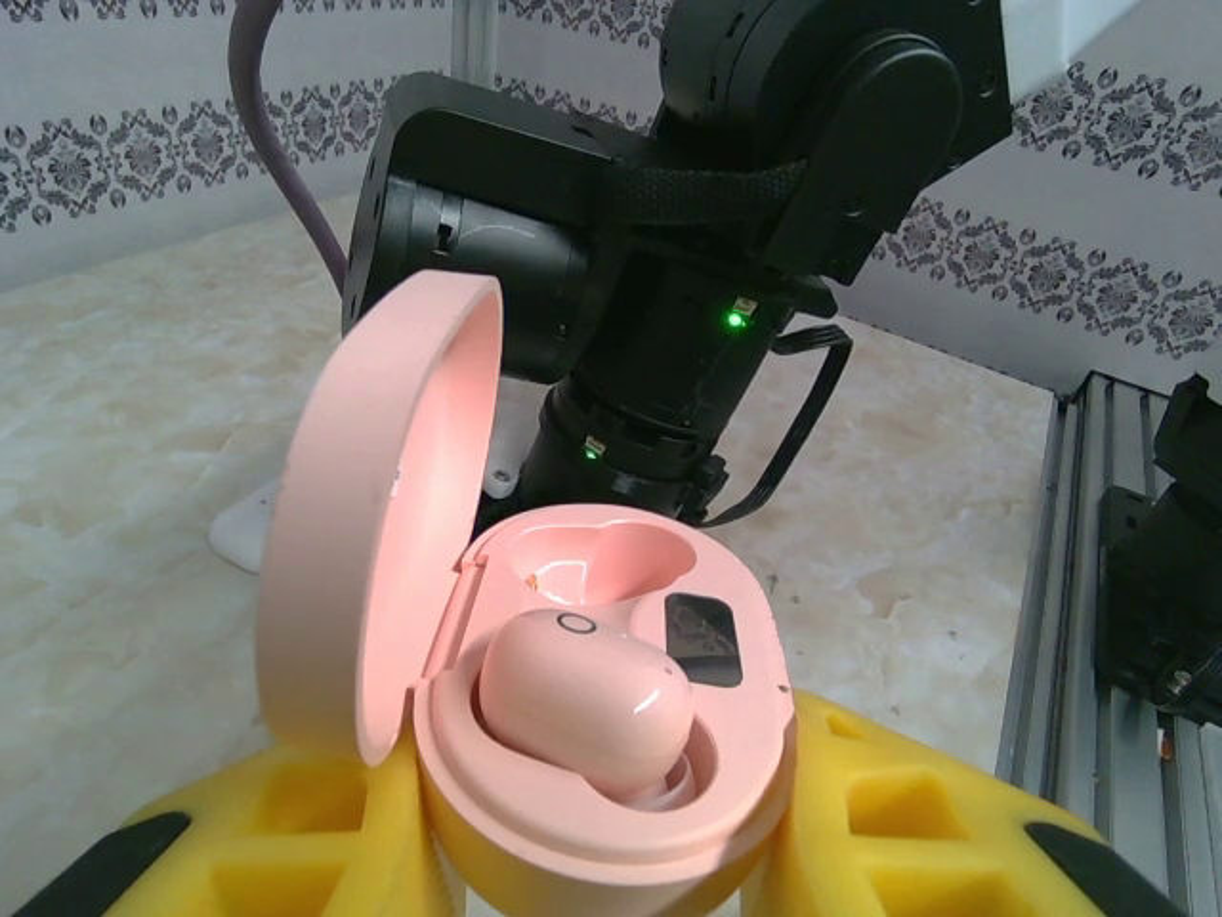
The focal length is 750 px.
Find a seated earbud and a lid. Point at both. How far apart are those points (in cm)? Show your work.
Seated earbud: pixel (579, 696), depth ≈ 6.8 cm
Lid: pixel (388, 453), depth ≈ 5.4 cm
Difference across the image ≈ 2.5 cm
Depth difference = 6.8 - 5.4 = 1.4 cm
Distance = sqrt(difference across the image^2 + depth difference^2) = sqrt(2.5^2 + 1.4^2) = 2.9 cm
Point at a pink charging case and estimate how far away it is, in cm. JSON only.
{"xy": [363, 591], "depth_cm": 5.2}
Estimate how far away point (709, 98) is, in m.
0.189
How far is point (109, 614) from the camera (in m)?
0.341
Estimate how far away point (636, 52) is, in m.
0.780
